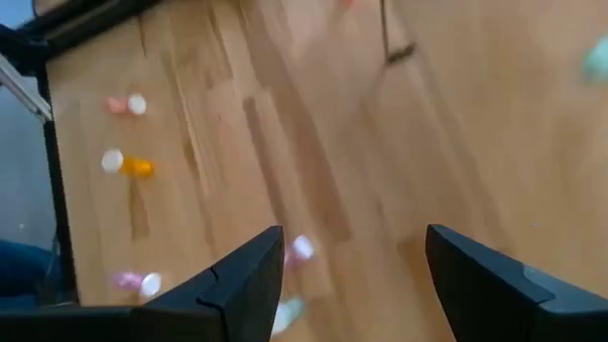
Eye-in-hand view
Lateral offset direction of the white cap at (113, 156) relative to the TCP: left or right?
Left for the white cap at (113, 156).
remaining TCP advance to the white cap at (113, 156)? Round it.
The white cap at (113, 156): 30 centimetres.
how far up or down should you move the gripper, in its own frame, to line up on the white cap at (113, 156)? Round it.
It's 6 centimetres down in the gripper's frame.
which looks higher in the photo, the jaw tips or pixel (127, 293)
The jaw tips are higher in the photo.
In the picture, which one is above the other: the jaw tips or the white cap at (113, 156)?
The white cap at (113, 156) appears above the jaw tips in the picture.
